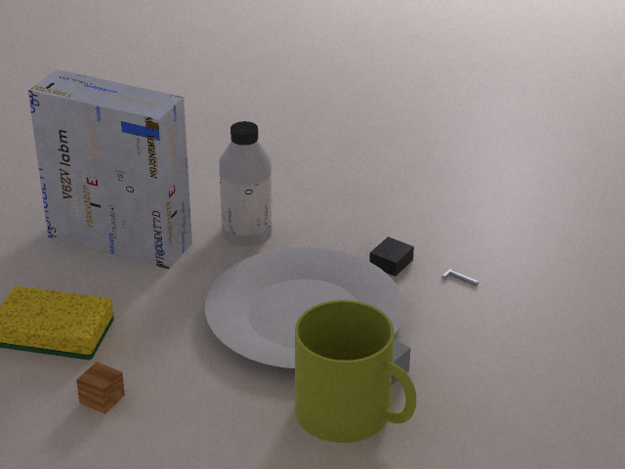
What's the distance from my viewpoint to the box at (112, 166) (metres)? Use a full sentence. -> The z-distance from the camera to the box at (112, 166) is 1.3m.
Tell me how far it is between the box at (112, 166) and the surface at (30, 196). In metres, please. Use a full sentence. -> In the real scene, the box at (112, 166) and the surface at (30, 196) are separated by 0.2m, point to point.
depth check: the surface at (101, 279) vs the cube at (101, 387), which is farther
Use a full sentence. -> Given the surface at (101, 279) and the cube at (101, 387), the farther one from the lens is the surface at (101, 279).
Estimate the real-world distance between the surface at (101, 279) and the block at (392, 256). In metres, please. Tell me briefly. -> Straight-line distance, the surface at (101, 279) to the block at (392, 256): 0.3m.
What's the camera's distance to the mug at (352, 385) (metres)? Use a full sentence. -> The distance from the camera to the mug at (352, 385) is 1.1m.
